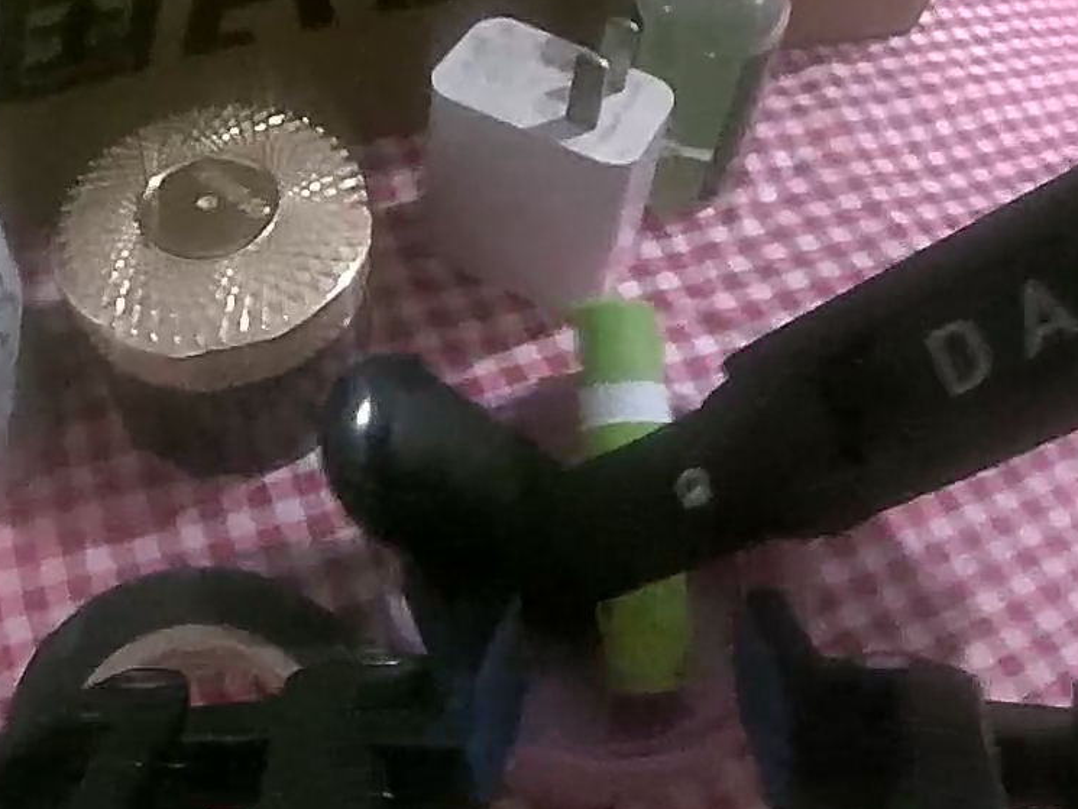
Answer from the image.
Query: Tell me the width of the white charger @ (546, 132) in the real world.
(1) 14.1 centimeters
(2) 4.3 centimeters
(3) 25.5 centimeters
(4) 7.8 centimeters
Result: 2
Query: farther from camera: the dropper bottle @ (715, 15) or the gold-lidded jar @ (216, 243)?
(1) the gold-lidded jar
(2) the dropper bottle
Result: 2
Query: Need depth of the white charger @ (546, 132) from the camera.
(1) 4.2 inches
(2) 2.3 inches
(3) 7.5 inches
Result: 3
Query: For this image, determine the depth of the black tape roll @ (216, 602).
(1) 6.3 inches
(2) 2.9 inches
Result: 1
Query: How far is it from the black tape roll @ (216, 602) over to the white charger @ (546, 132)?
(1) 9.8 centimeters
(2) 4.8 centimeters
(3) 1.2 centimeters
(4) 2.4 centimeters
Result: 1
